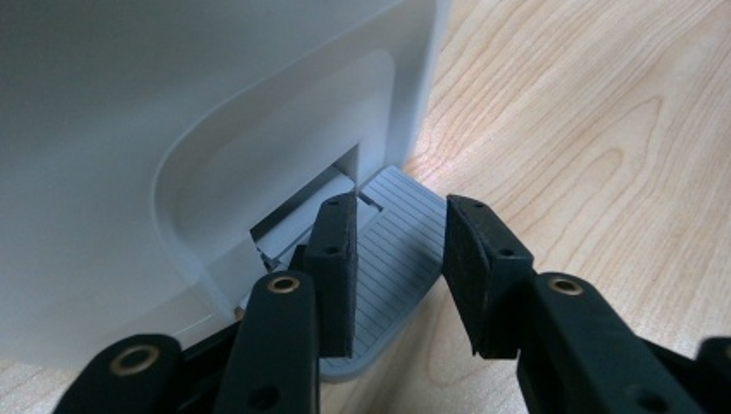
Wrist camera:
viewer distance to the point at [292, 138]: 7.7 centimetres.
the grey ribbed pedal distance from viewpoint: 10.1 centimetres.
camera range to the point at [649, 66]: 19.4 centimetres.
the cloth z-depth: Not found.
